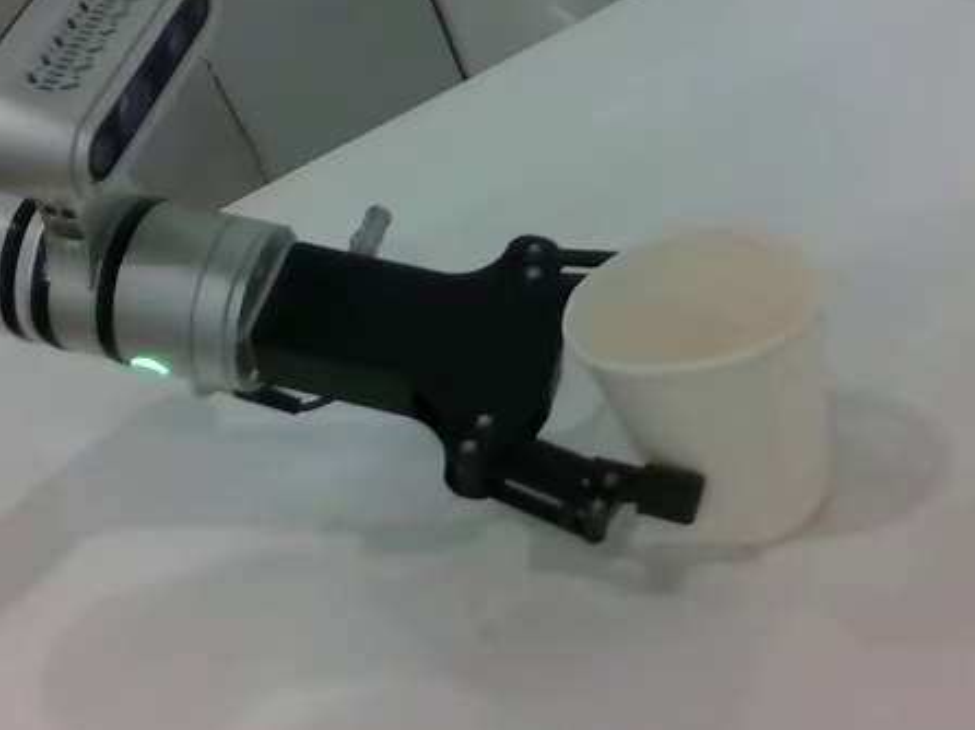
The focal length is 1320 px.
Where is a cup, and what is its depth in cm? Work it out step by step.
Position in the image: (698, 328)
Endpoints: (653, 246), (818, 506)
Span in pixels = √((818 − 653)² + (506 − 246)²) = 308 px
True span ≈ 9.4 cm
Depth = focal length × true span / span in pixels = 1320 × 9.4 / 308 = 40.3 cm
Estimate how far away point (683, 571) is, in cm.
40.6
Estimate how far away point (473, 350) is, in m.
0.393
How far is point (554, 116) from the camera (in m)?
0.695
